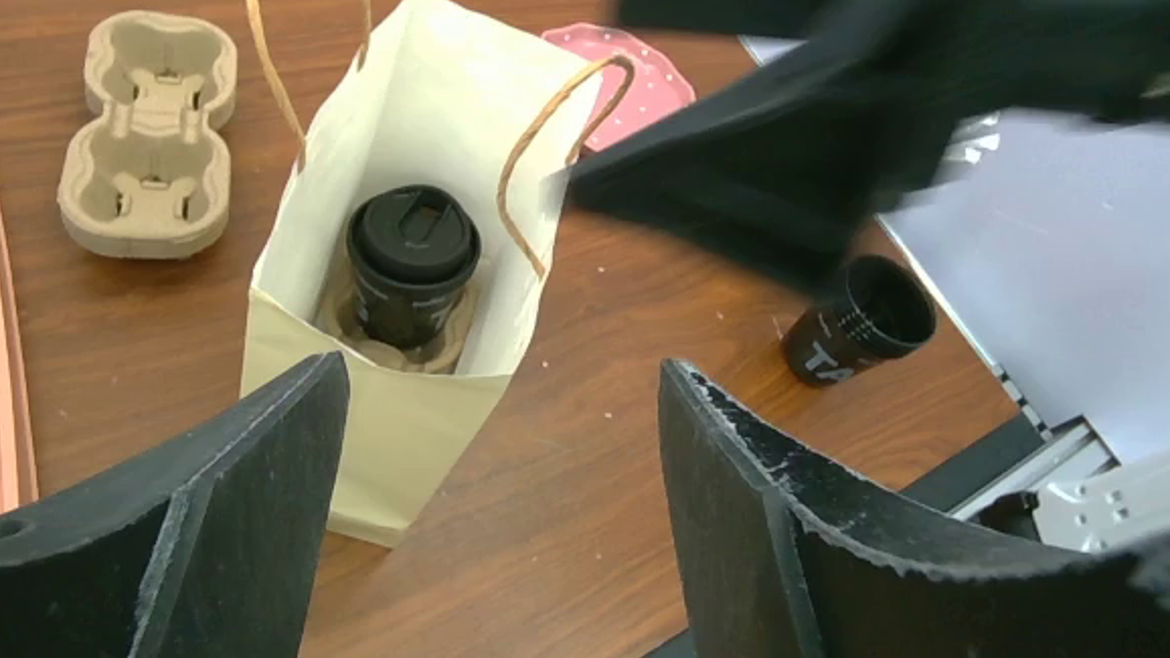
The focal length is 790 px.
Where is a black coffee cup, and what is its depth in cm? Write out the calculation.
Position in the image: (411, 237)
Edges: (406, 186), (426, 341)
Apparent size = √((426 - 406)² + (341 - 186)²) = 156 px
Physical size ≈ 10.9 cm
Depth = focal length × physical size / apparent size = 790 × 10.9 / 156 = 55.2 cm
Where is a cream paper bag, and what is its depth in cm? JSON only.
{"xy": [452, 100], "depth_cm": 48.7}
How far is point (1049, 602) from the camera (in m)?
0.043
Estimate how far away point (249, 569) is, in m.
0.099
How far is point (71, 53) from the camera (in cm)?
65.8
